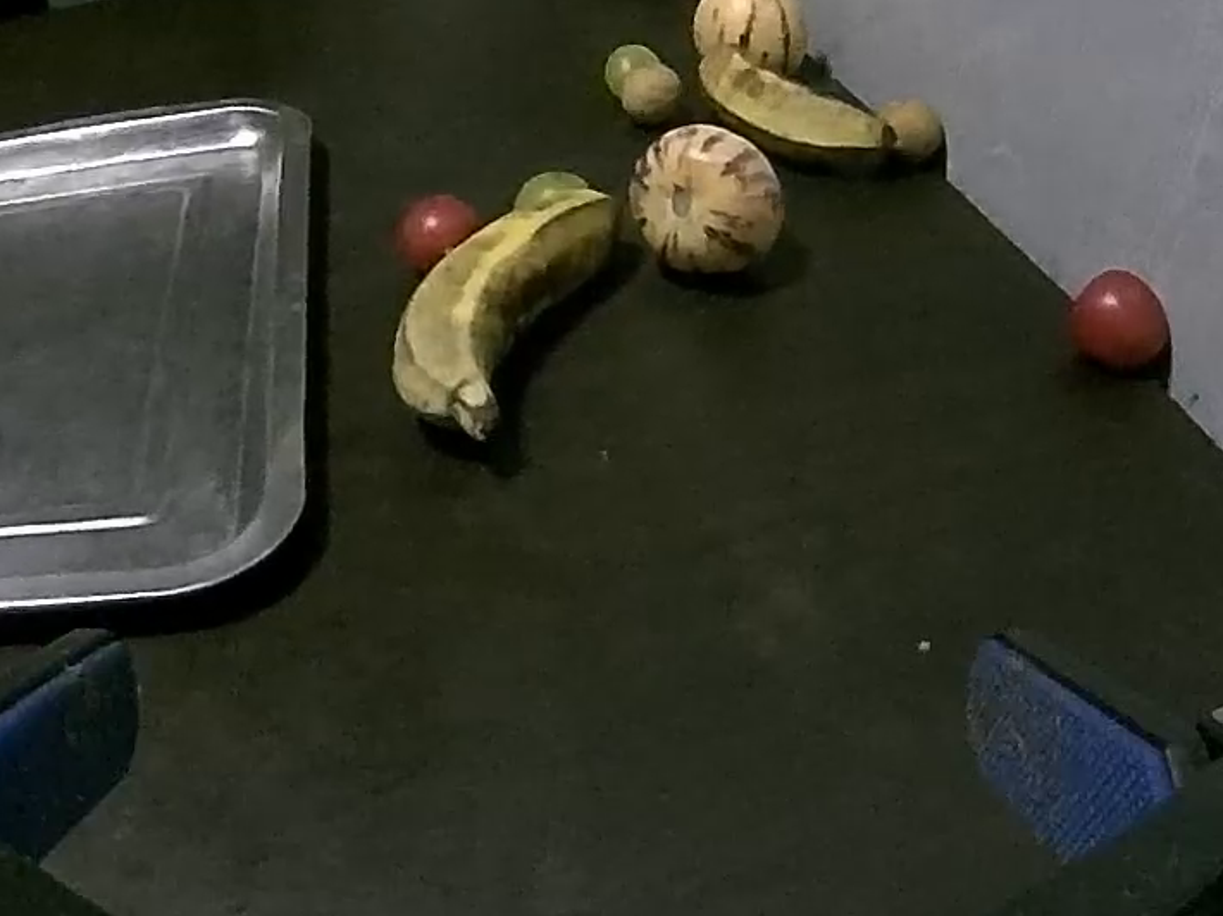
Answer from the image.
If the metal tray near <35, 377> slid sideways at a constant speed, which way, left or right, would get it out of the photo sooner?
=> Left.
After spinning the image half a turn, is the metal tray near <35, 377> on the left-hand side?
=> No.
